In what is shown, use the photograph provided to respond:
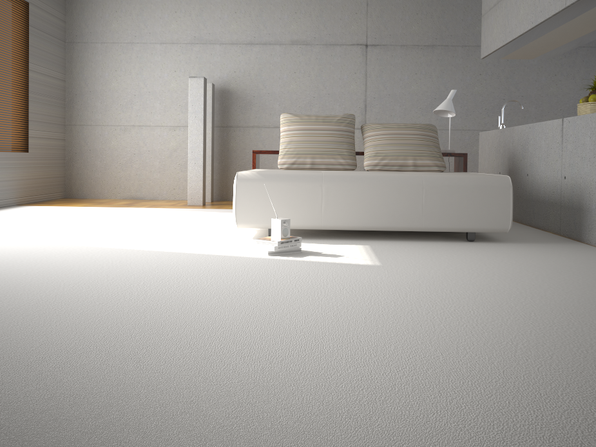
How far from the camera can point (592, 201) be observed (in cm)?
436

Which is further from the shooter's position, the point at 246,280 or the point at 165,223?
the point at 165,223

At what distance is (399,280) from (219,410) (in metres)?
1.72

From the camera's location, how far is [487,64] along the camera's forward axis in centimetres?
809

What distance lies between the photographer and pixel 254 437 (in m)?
1.32

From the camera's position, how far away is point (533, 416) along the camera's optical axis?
144cm

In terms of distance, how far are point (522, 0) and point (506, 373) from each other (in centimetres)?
515

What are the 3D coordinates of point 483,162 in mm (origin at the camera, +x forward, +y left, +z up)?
(7155, -2348, 770)

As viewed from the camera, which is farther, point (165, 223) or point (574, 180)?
point (165, 223)

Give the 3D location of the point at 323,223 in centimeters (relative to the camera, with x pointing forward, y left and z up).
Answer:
(441, -19, 0)

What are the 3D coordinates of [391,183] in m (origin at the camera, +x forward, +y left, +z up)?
(4.36, -0.72, 0.31)

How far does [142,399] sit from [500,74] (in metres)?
7.84

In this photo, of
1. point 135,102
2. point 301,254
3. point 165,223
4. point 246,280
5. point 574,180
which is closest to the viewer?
point 246,280

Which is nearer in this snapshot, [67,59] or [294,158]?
[294,158]

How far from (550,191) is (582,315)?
3043 millimetres

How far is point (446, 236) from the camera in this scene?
4.80m

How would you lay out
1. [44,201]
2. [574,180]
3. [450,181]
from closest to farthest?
[450,181] → [574,180] → [44,201]

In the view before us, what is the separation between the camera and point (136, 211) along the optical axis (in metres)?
6.57

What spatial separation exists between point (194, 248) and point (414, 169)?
251 cm

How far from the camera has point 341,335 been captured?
2.07 metres

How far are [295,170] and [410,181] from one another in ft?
4.73

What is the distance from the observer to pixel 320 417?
1.42 m

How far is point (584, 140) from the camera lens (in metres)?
4.46
